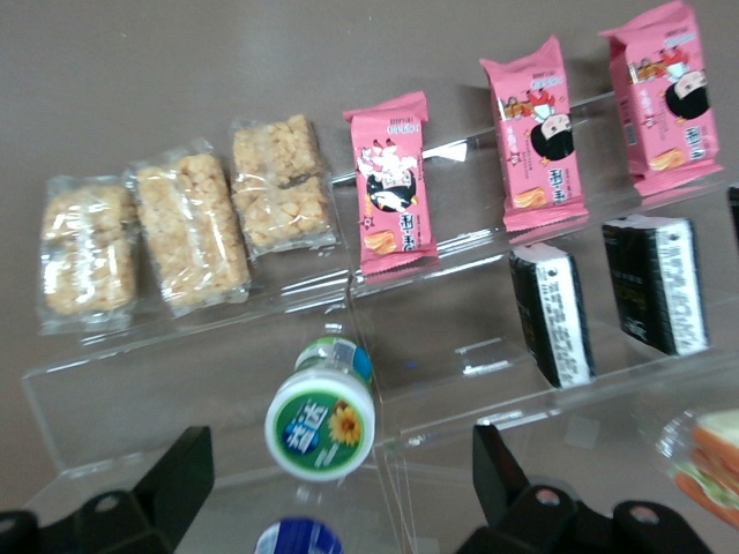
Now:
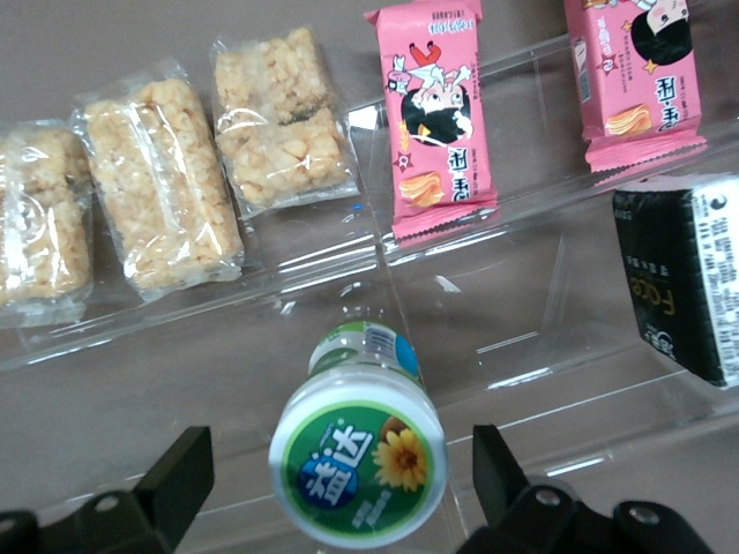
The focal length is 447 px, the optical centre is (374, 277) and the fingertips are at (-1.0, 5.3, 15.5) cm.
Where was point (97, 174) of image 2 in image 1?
[143, 220]
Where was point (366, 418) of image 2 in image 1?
[324, 399]
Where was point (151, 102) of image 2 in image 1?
[187, 170]
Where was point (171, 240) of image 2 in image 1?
[197, 271]
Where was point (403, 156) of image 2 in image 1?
[367, 218]
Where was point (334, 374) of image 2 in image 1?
[308, 372]
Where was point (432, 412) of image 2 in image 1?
[366, 397]
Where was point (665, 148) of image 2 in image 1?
[560, 216]
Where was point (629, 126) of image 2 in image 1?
[530, 202]
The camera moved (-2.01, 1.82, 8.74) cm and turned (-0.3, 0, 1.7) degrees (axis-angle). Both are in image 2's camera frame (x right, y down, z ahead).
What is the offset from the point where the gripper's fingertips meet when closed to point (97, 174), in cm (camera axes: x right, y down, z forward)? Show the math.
In image 1: (143, 220)
Lens distortion: small
Without the rotation = (143, 220) rotated by (0.3, 0, -1.7) degrees = (141, 225)
Disparity in y = 225 - 174 = 51 px
Pixels from centre = 225 - 277 = -52 px
Depth = (focal length * move down - pixels from centre * move ahead) / disparity = (447 * 1.82 - (-52) * 8.74) / 51 = (813.54 - (-454.48)) / 51 = 1268.02 / 51 = 24.9 cm
Right of the camera ~ -15.6 cm
Down from the camera ~ -5.8 cm
From the fingertips = (right, down, depth) - fingertips = (-15.6, -5.8, 24.9) - (-1.0, 5.3, 15.5) = (-14.6, -11.1, 9.4) cm
Would the fingertips close on that exact spot? no
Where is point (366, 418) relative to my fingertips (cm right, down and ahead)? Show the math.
In image 1: (324, 399)
Lens distortion: small
Without the rotation = (324, 399) rotated by (0.3, 0, -1.7) degrees = (328, 398)
Disparity in x = 328 - 366 = -38 px
Pixels from centre = 328 - 374 = -46 px
Depth = (focal length * move right - pixels from centre * move ahead) / disparity = (447 * (-2.01) - (-46) * 8.74) / (-38) = (-898.47 - (-402.04)) / (-38) = -496.43 / (-38) = 13.1 cm
Right of the camera = (x - centre x) * depth / focal length = (366 - 374) * 13.1 / 447 = -0.2 cm
Down from the camera = (y - centre y) * depth / focal length = (418 - 277) * 13.1 / 447 = 4.1 cm
From the fingertips = (right, down, depth) - fingertips = (-0.2, 4.1, 13.1) - (-1.0, 5.3, 15.5) = (0.8, -1.2, -2.4) cm
Would the fingertips close on that exact spot? maybe
